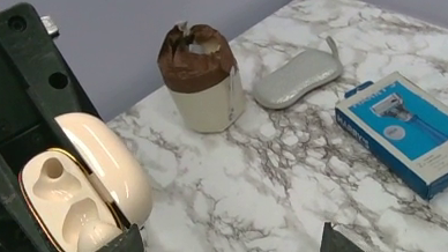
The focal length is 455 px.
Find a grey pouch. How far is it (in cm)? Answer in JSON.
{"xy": [298, 83], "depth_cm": 72.8}
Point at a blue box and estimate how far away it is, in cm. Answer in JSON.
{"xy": [416, 132], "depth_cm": 59.6}
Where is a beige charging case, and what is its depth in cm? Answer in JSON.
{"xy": [79, 201], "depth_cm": 15.9}
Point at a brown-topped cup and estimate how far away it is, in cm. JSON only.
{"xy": [203, 74], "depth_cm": 64.1}
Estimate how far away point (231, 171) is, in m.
0.664
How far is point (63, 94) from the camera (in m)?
0.203
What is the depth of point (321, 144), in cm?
65.9
